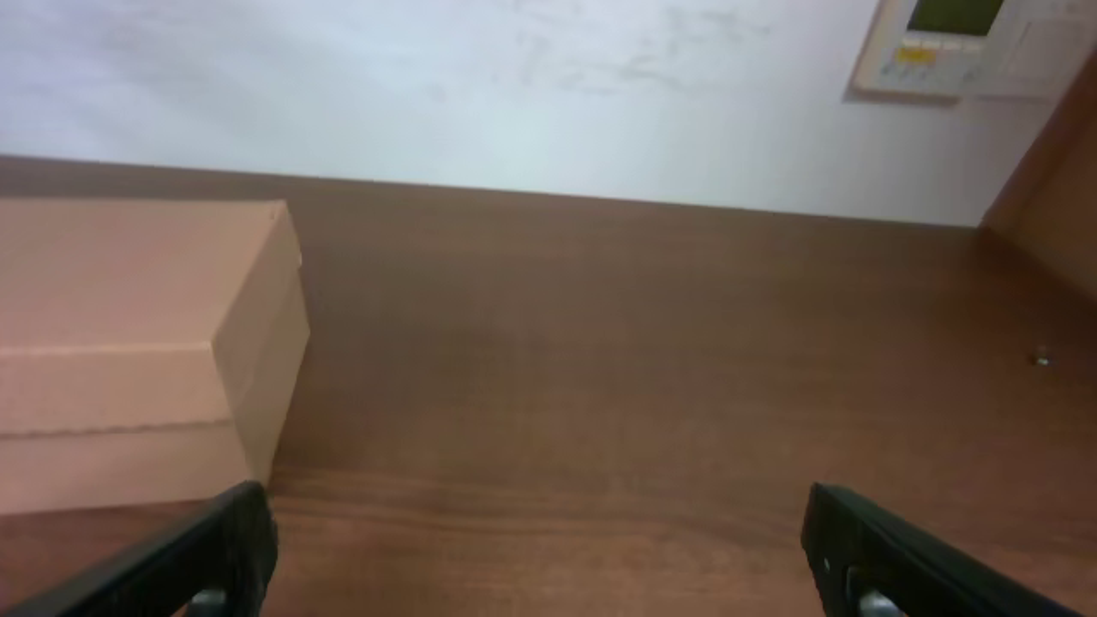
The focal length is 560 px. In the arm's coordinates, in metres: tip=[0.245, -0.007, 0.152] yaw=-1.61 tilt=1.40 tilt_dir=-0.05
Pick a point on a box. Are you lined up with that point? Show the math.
Box: pixel (155, 326)
Where the gripper would land if lowered vertically: below the picture
Offset right in the picture ≈ -0.152 m
Offset up in the picture ≈ 0.118 m
Picture right, in the arm's axes = (cos(yaw), sin(yaw)) = (cos(-1.61), sin(-1.61)) = (-0.039, -0.999)
Picture up, in the arm's axes = (-sin(yaw), cos(yaw)) = (0.999, -0.039)
Move = offset right × picture right + offset up × picture up = -0.152 × (-0.039, -0.999) + 0.118 × (0.999, -0.039) = (0.124, 0.147) m
Goal = tip + move = (0.245, -0.007) + (0.124, 0.147) = (0.369, 0.140) m
Distance to move = √(0.124² + 0.147²) = 0.192 m
Lined up (within 0.02 m)? 0.192 ≥ 0.02, so no
